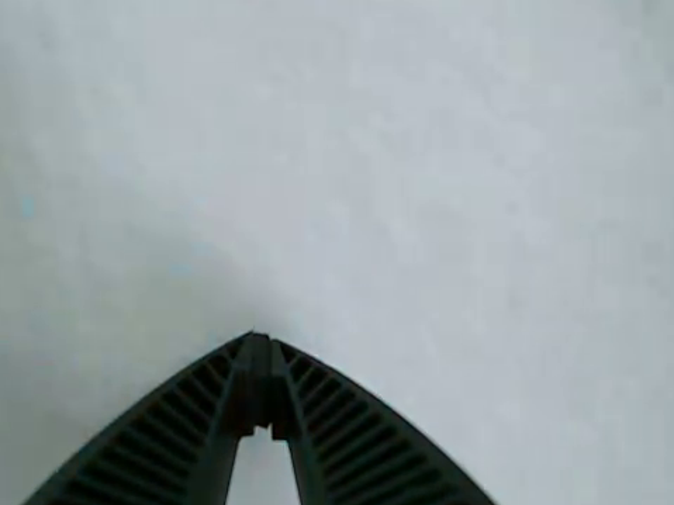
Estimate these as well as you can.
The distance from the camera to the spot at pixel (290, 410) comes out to 10.5 cm.
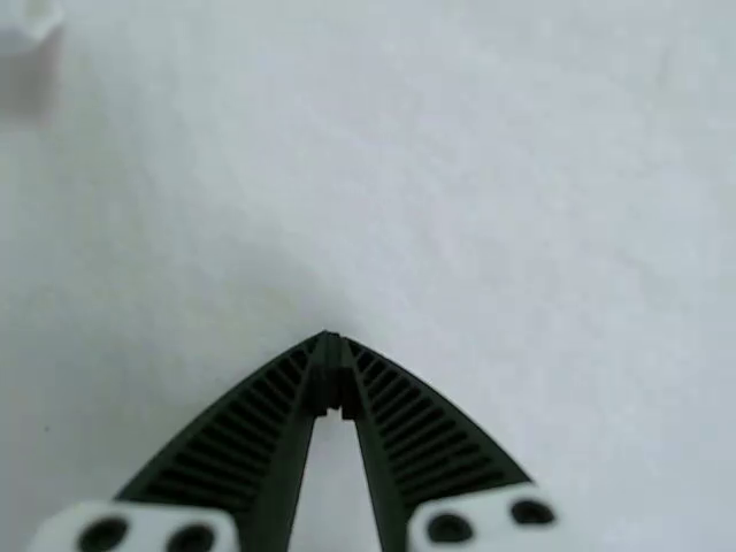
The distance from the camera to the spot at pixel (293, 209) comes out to 12.0 cm.
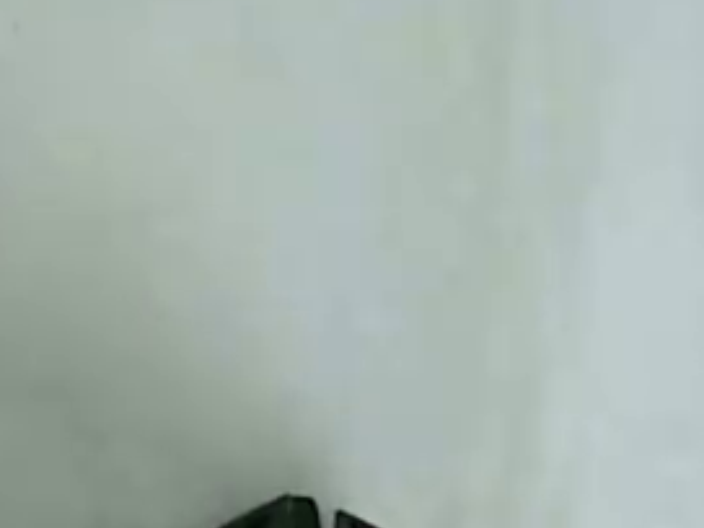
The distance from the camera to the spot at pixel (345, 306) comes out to 12.0 cm.
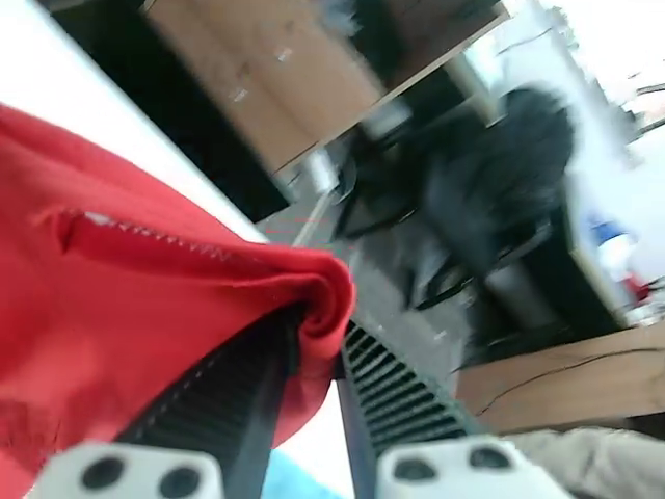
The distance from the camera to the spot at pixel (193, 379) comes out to 10.0 cm.
